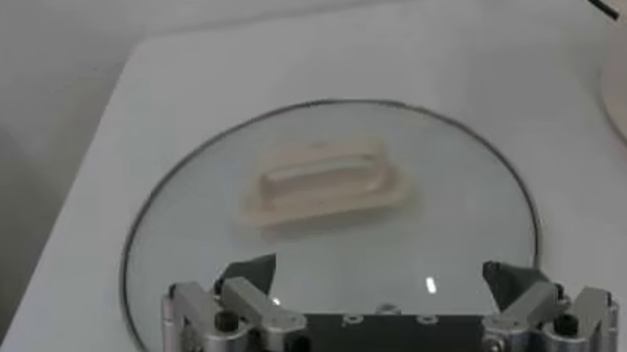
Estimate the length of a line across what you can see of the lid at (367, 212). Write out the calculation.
Actual size: about 28.1 cm
Endpoints: (125, 248), (524, 189)
Apparent size = sqrt((524 - 125)^2 + (248 - 189)^2) = 403 px
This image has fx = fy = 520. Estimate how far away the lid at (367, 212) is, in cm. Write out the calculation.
Depth = focal length * actual size / apparent size = 520 * 28.1 / 403 = 36.3 cm
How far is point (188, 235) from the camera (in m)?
0.355
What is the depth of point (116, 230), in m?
0.374
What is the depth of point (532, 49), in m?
0.515
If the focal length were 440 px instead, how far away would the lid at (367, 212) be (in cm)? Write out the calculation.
Depth = focal length * actual size / apparent size = 440 * 28.1 / 403 = 30.7 cm
